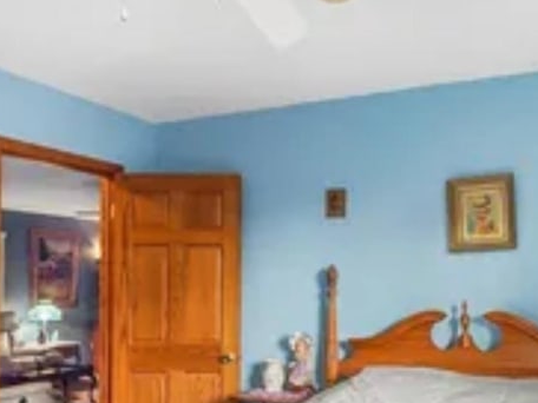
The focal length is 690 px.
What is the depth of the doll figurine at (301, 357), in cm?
383.4
